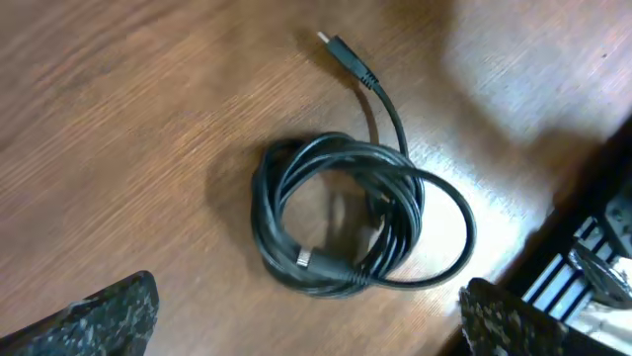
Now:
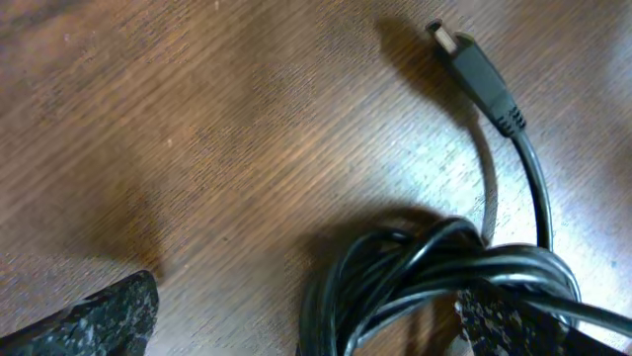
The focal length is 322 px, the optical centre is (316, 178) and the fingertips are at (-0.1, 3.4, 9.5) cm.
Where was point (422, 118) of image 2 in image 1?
[322, 81]
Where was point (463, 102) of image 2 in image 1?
[347, 74]
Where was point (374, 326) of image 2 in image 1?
[292, 186]
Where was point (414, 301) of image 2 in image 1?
[313, 165]
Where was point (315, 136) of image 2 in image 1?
[262, 87]
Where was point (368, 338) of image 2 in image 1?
[291, 197]
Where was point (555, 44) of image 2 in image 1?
[405, 43]
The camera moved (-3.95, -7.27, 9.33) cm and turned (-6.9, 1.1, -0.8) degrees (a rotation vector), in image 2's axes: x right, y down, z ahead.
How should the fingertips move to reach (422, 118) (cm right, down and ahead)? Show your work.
Same point in image 1: (322, 81)
Lens distortion: small
Corrected for the turn = (322, 81) rotated by (6.9, -1.1, 0.8) degrees = (318, 37)
Parallax in x = 318 - 422 = -104 px
Pixels from centre = 318 - 316 = 2 px
Depth = (focal length * move right - pixels from centre * move ahead) / parallax = (322 * (-3.95) - 2 * 9.33) / (-104) = (-1271.9 - 18.66) / (-104) = -1290.56 / (-104) = 12.4 cm
Right of the camera = (x - centre x) * depth / focal length = (422 - 316) * 12.4 / 322 = 4.1 cm
Down from the camera = (y - centre y) * depth / focal length = (118 - 178) * 12.4 / 322 = -2.3 cm
From the fingertips = (right, down, depth) - fingertips = (4.1, -2.3, 12.4) - (-0.1, 3.4, 9.5) = (4.2, -5.7, 2.9) cm
Between the fingers? no
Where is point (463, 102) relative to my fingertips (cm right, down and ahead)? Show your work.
Same point in image 1: (347, 74)
Lens distortion: small
Corrected for the turn = (347, 74) rotated by (6.9, -1.1, 0.8) degrees = (344, 30)
Parallax in x = 344 - 463 = -119 px
Pixels from centre = 344 - 316 = 28 px
Depth = (focal length * move right - pixels from centre * move ahead) / parallax = (322 * (-3.95) - 28 * 9.33) / (-119) = (-1271.9 - 261.24) / (-119) = -1533.14 / (-119) = 12.9 cm
Right of the camera = (x - centre x) * depth / focal length = (463 - 316) * 12.9 / 322 = 5.9 cm
Down from the camera = (y - centre y) * depth / focal length = (102 - 178) * 12.9 / 322 = -3.0 cm
From the fingertips = (right, down, depth) - fingertips = (5.9, -3.0, 12.9) - (-0.1, 3.4, 9.5) = (6.0, -6.4, 3.4) cm
Between the fingers? no
